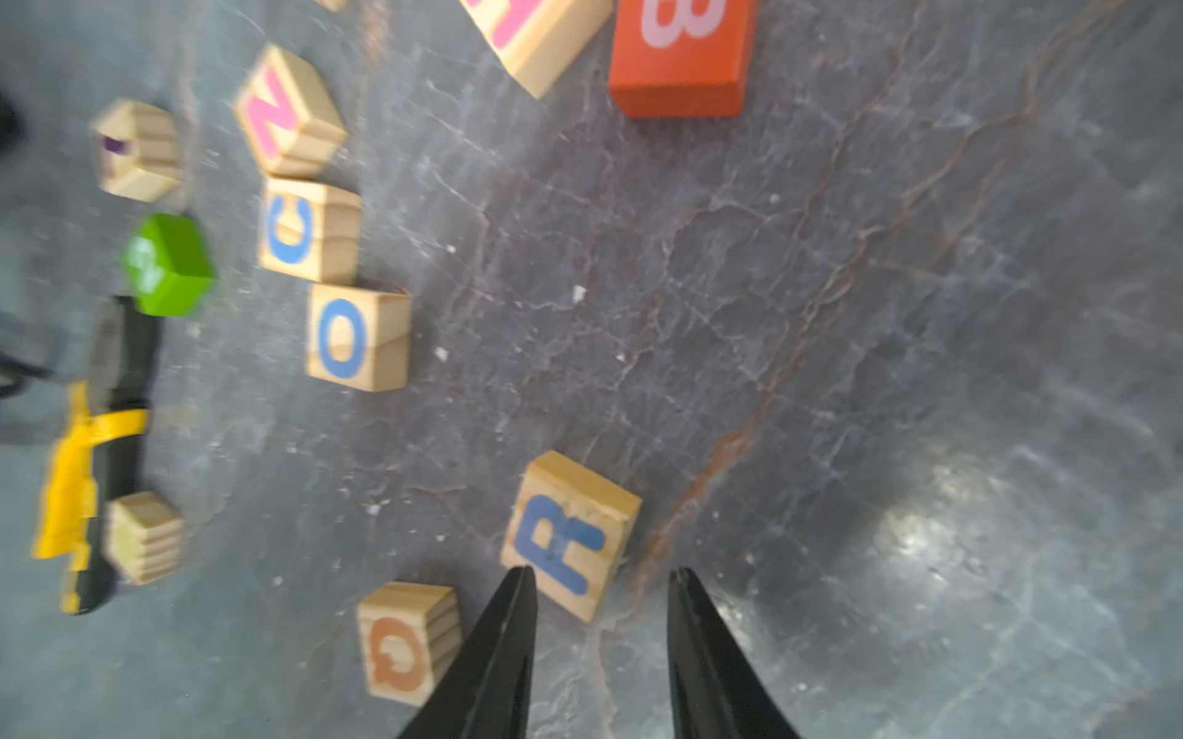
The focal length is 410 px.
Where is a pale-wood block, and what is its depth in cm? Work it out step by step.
Position in the image: (359, 321)
Edges: (308, 334), (409, 342)
Size in pixels = sqrt((409 - 308)**2 + (342 - 334)**2) = 101 px
Physical size ~ 3.4 cm
Distance = focal length * physical size / size in pixels = 410 * 3.4 / 101 = 13.8 cm
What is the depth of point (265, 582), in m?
0.183
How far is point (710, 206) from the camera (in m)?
0.103
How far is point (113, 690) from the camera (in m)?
0.248
